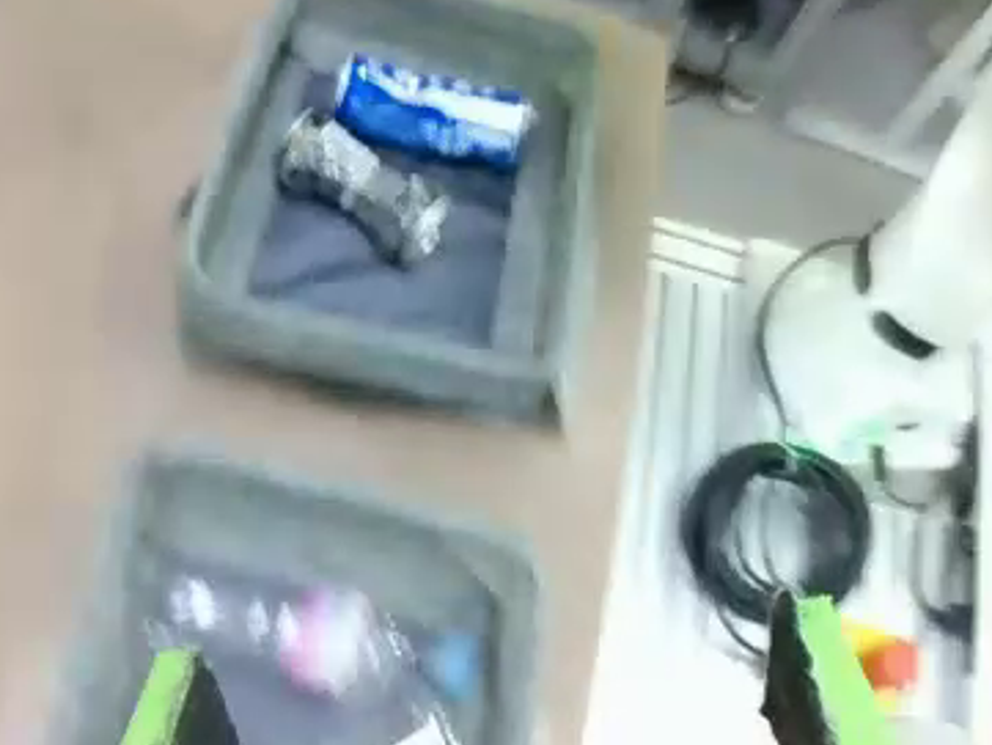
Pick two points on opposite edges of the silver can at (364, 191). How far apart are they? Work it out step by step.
Physical size ≈ 12.0 cm
Opposite edges: (287, 138), (439, 243)
Size in the image = √((439 - 287)² + (243 - 138)²) = 185 px
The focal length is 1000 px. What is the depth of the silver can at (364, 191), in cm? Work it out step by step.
Depth = focal length · physical size / size in the image = 1000 · 12.0 / 185 = 64.9 cm
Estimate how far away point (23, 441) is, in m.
0.547
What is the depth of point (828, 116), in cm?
204.8
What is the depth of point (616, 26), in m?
0.792
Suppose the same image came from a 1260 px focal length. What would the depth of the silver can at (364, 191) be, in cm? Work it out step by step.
Depth = focal length · physical size / size in the image = 1260 · 12.0 / 185 = 81.7 cm
